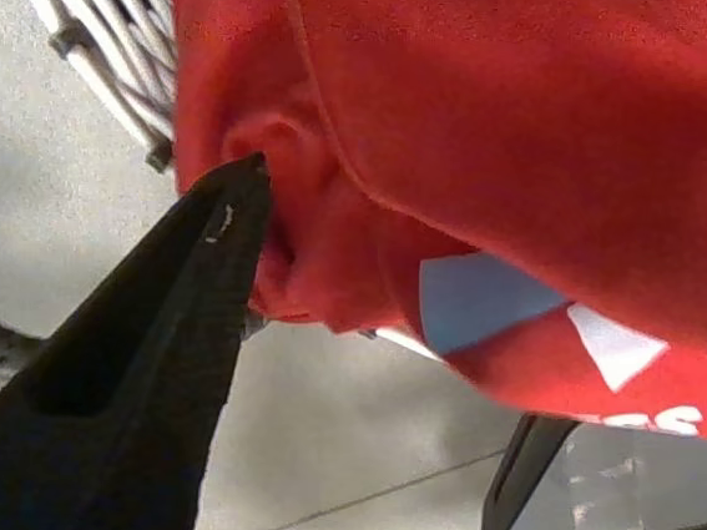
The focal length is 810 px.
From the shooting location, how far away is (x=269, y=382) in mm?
778

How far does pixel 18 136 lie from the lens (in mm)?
682

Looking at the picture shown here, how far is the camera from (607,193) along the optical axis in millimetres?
141

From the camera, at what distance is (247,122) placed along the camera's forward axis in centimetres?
18.1

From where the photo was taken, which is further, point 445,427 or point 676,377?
point 445,427

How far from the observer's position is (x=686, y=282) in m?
0.137

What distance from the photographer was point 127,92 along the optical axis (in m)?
0.225

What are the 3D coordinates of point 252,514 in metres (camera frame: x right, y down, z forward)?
(-0.103, 0.262, 0.895)

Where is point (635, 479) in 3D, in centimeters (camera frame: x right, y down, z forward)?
(13.8, 10.6, 38.8)

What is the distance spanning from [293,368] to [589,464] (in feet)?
1.333

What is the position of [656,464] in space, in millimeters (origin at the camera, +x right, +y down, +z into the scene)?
(145, 96, 379)

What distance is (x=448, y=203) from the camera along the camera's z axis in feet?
0.491

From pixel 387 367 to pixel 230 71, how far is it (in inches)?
22.52

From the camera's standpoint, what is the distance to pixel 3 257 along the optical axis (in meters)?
0.761

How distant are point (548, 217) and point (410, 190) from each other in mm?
26

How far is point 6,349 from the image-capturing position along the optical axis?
20.4 cm

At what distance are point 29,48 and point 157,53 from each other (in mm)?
453

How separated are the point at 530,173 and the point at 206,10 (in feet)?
0.271
